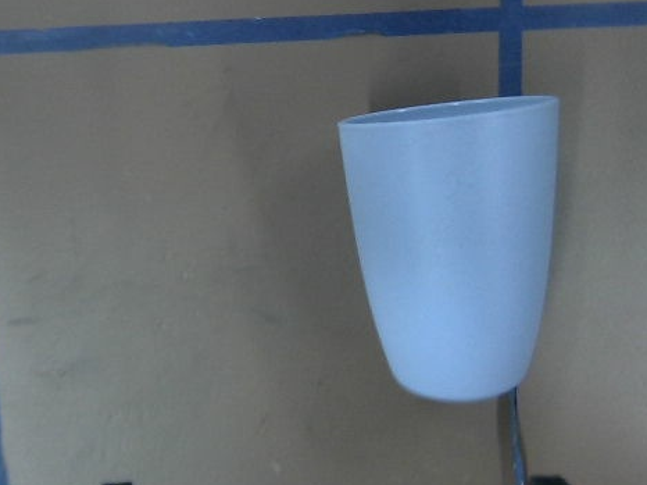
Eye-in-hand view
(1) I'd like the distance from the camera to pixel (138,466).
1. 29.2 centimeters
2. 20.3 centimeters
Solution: 1. 29.2 centimeters
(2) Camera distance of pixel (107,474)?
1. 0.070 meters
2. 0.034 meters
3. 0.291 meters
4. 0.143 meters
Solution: 3. 0.291 meters
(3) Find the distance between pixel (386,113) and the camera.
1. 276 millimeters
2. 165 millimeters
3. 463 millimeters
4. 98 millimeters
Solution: 1. 276 millimeters
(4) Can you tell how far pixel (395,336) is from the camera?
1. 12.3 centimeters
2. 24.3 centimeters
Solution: 2. 24.3 centimeters
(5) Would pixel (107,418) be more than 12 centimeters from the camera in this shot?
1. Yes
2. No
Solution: 1. Yes
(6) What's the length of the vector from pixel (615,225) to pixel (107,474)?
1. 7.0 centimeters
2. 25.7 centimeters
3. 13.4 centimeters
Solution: 2. 25.7 centimeters
